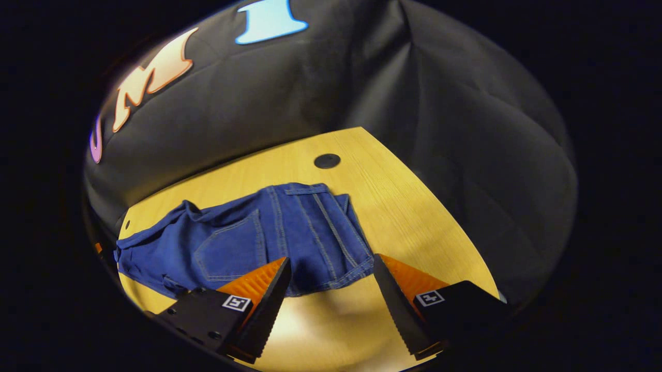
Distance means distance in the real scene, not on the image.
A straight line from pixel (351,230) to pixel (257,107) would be 361 millimetres long.
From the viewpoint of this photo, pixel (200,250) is 186 millimetres away.
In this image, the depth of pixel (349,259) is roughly 174 millimetres.
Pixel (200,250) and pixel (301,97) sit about 417 millimetres from each other.
